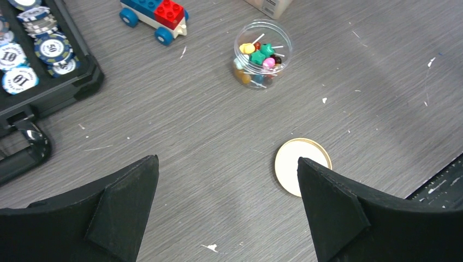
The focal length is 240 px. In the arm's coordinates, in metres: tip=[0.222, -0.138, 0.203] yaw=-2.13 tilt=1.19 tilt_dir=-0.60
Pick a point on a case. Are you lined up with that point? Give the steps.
Case: pixel (26, 106)
Where the gripper would land if lowered straight down: (215, 187)
Offset right in the image ≈ -0.230 m
Offset up in the image ≈ 0.087 m
Image right, in the arm's axes = (cos(yaw), sin(yaw)) = (cos(-2.13), sin(-2.13)) = (-0.531, -0.848)
Image up, in the arm's axes = (-sin(yaw), cos(yaw)) = (0.848, -0.531)
Move = offset right × image right + offset up × image up = -0.230 × (-0.531, -0.848) + 0.087 × (0.848, -0.531) = (0.196, 0.149) m
Target = tip + move = (0.222, -0.138) + (0.196, 0.149) = (0.418, 0.011) m
Length of the move = √(0.196² + 0.149²) = 0.246 m
Lined up (within 0.02 m)? 0.246 ≥ 0.02, so no
